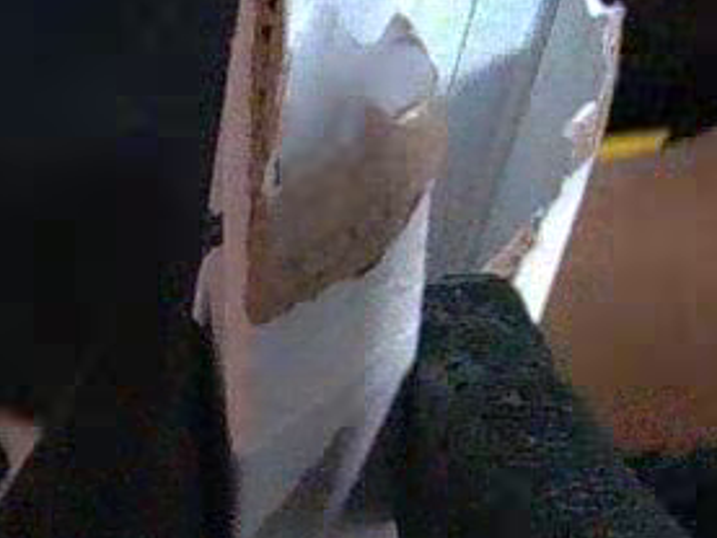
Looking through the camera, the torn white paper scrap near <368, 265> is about 7 centimetres away.
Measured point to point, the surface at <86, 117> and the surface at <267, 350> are 36 centimetres apart.
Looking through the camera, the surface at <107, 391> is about 7 centimetres away.
